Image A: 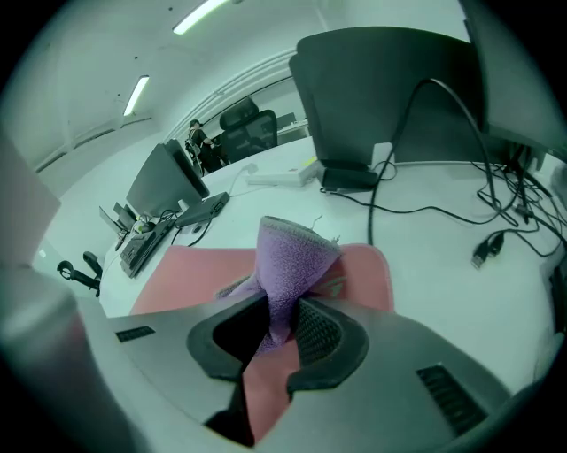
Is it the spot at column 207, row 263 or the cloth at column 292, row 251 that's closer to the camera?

The cloth at column 292, row 251 is nearer.

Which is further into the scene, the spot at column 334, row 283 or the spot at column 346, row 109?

It would be the spot at column 346, row 109.

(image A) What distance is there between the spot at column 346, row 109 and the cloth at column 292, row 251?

That's roughly 234mm.

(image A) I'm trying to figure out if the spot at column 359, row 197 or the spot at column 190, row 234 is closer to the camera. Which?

the spot at column 359, row 197

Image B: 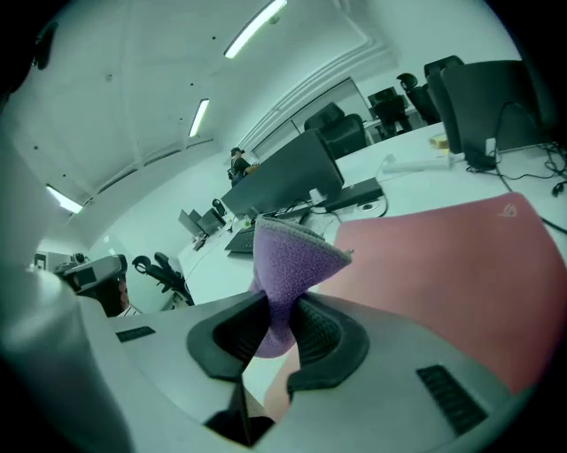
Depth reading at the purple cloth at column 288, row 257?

Somewhere near 90mm.

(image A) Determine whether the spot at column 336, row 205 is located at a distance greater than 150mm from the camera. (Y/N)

Y.

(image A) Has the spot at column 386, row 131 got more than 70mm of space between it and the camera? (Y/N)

Y.

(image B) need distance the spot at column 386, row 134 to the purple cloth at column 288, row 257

approx 2707mm

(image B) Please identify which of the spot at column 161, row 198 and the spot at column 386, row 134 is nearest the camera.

Should be the spot at column 386, row 134.

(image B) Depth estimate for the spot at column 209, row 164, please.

Roughly 4040mm from the viewpoint.

